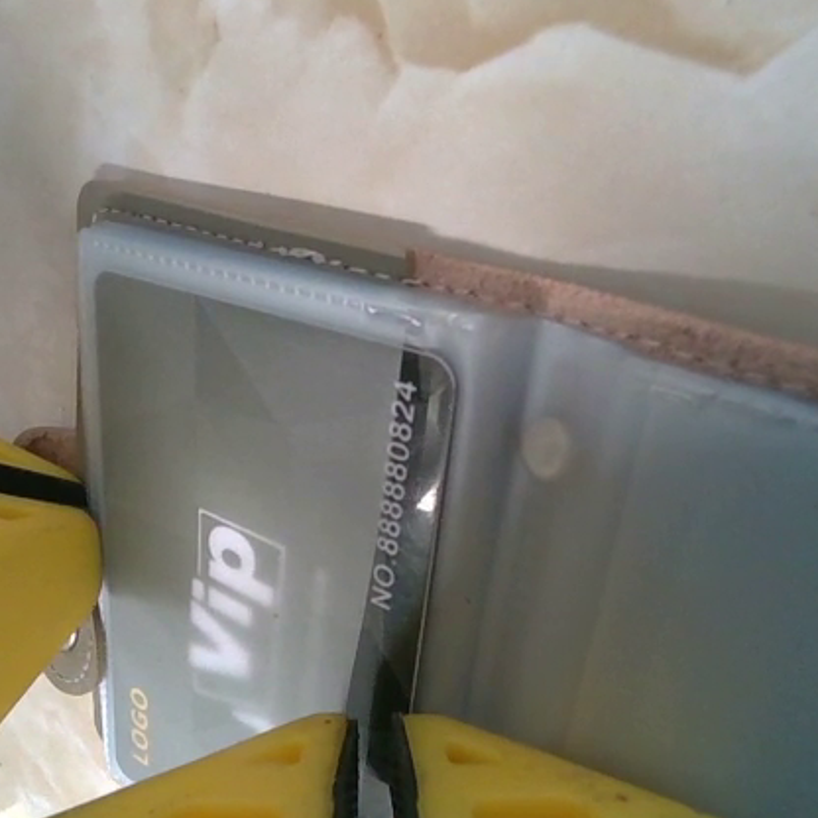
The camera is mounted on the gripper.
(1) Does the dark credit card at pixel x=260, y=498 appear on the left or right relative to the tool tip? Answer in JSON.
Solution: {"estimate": "left"}
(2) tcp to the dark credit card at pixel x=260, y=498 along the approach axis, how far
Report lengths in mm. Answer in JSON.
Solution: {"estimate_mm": 14}
